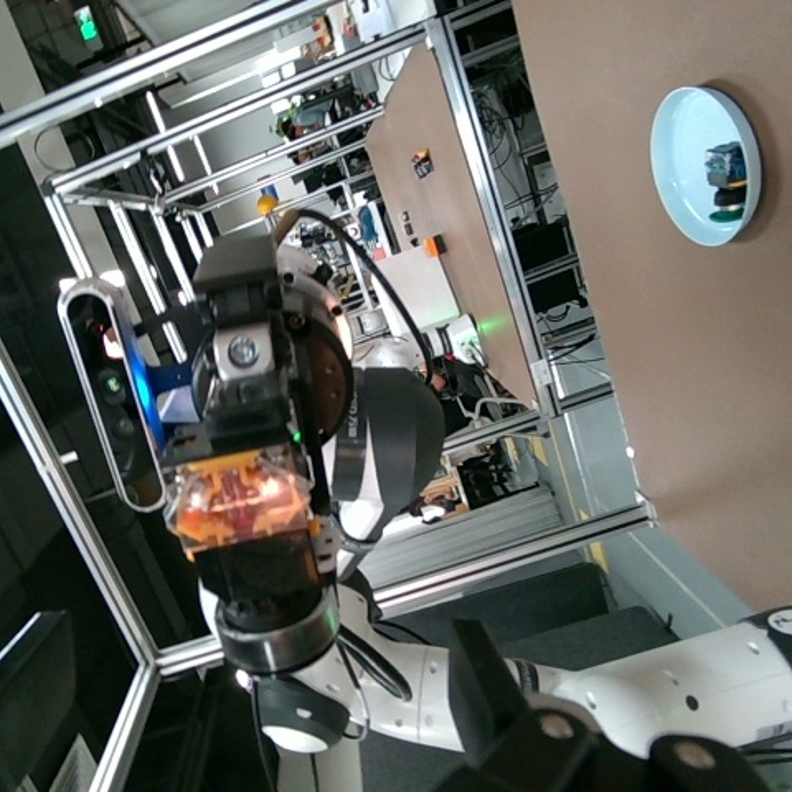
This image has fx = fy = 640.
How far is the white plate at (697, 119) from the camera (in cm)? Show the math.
Actual size: about 17.8 cm
Edge pixels: (705, 88), (705, 245)
Size in the image = 245 - 88 = 157 px
Depth = focal length * actual size / size in the image = 640 * 17.8 / 157 = 72.6 cm
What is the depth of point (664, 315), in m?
0.973
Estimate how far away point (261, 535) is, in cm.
17.6
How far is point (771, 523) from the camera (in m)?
0.873
